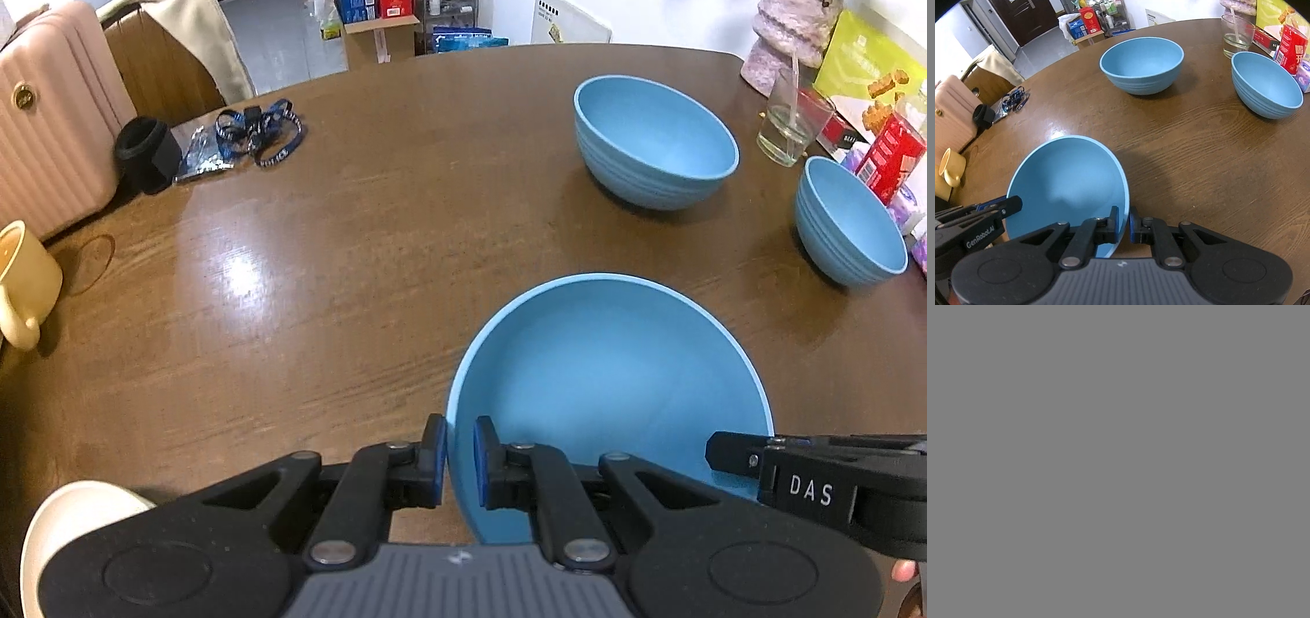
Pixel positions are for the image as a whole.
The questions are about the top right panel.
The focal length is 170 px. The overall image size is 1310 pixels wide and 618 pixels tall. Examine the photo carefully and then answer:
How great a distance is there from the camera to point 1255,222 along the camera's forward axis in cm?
18.7

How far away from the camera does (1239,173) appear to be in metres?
0.22

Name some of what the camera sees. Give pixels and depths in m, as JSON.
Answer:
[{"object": "table", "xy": [1204, 164], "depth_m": 0.239}]

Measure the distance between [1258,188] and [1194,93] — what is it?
20.7 centimetres

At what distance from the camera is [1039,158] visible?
0.19m

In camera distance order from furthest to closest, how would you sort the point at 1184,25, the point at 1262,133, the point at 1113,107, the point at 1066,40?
the point at 1066,40 > the point at 1184,25 > the point at 1113,107 > the point at 1262,133

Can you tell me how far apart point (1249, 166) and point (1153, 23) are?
4.630 ft

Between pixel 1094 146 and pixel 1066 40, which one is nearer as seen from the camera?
pixel 1094 146

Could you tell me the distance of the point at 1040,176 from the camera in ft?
0.65

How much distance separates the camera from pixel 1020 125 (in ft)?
1.25

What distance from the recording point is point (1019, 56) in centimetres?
290.3

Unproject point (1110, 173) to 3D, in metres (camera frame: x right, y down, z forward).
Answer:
(-0.015, 0.004, 0.189)

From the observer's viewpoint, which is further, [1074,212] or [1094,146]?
[1074,212]

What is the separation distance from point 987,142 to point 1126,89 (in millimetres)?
438

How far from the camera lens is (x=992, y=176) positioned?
34.3cm

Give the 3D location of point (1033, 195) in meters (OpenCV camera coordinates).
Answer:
(-0.110, 0.032, 0.191)

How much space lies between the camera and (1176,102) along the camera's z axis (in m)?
0.29

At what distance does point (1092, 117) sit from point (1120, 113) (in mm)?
55
